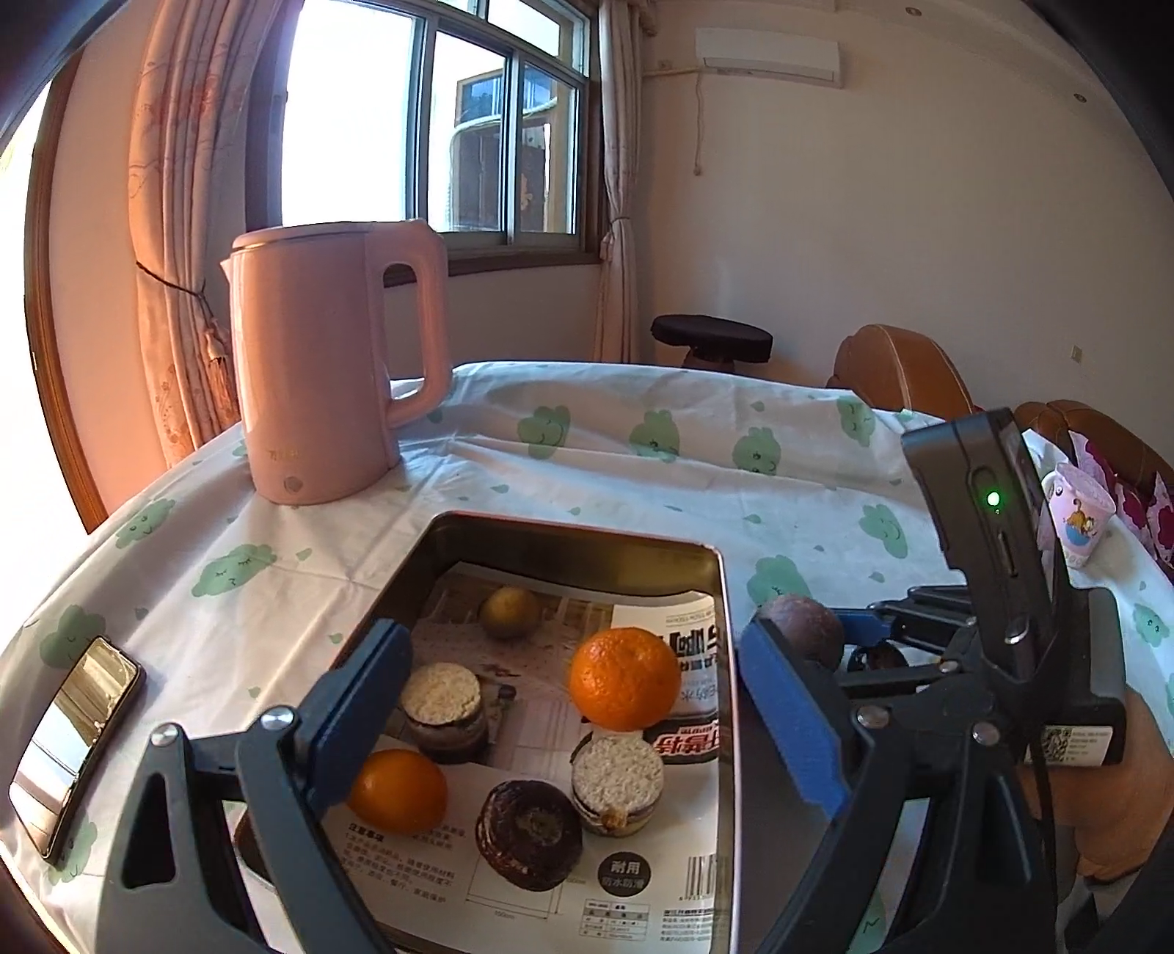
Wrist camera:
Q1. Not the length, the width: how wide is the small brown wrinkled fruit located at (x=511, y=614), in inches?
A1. 1.2

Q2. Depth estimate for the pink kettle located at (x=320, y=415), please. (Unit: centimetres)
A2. 29.3

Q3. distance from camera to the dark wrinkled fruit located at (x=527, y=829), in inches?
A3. 4.6

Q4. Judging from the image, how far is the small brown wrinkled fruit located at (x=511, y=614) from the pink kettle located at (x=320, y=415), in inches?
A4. 8.6

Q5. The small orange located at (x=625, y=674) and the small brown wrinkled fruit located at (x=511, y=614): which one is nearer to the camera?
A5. small orange

